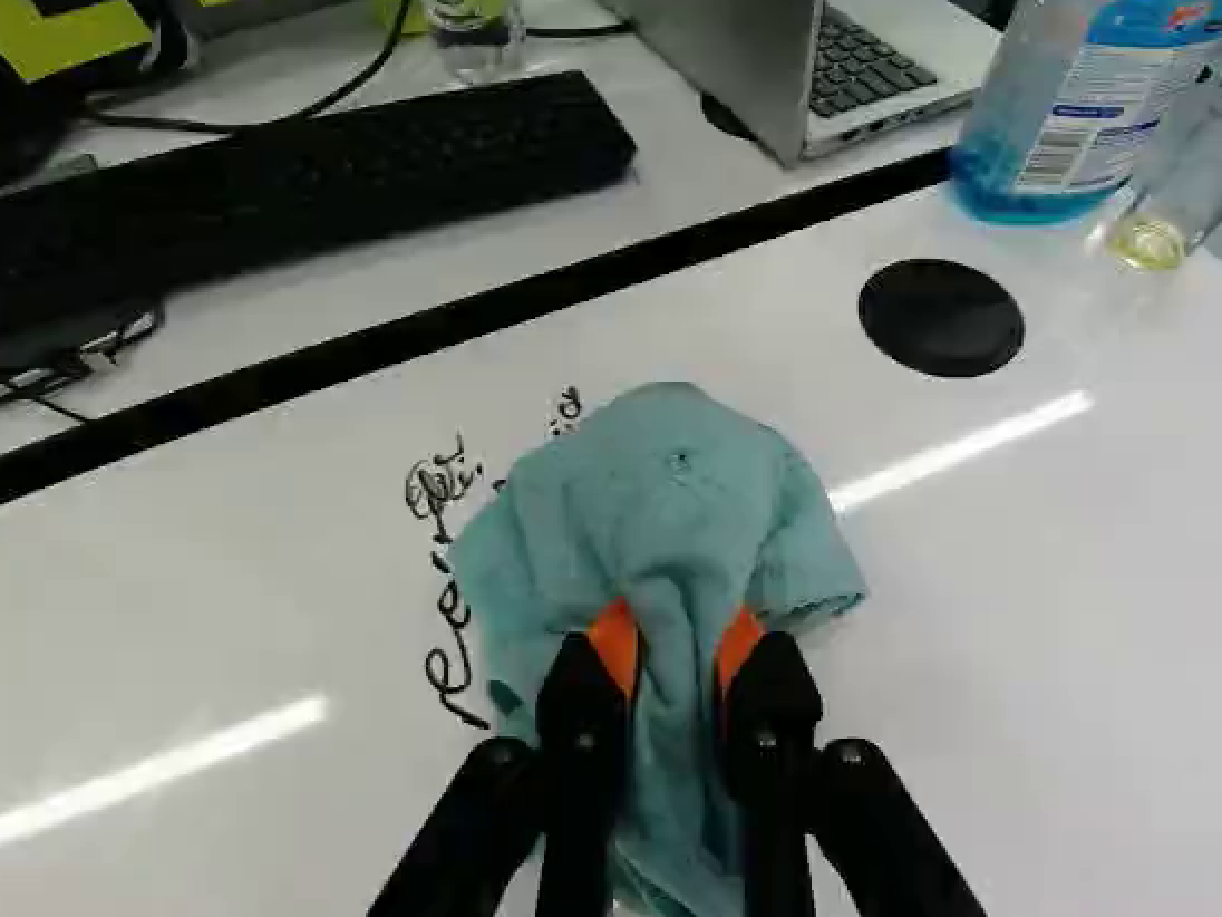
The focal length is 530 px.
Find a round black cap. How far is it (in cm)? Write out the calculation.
Position in the image: (942, 317)
Opposite edges: (861, 317), (1022, 317)
Size in the image = 1022 − 861 = 161 px
Real size ≈ 9.0 cm
Depth = focal length × real size / size in the image = 530 × 9.0 / 161 = 29.6 cm
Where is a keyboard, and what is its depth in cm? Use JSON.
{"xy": [262, 195], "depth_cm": 29.9}
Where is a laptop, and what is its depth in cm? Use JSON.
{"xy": [792, 36], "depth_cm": 28.3}
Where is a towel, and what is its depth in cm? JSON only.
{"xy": [565, 541], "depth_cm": 16.1}
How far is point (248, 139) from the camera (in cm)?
32.5
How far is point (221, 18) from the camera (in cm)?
43.1
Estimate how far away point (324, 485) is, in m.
0.26
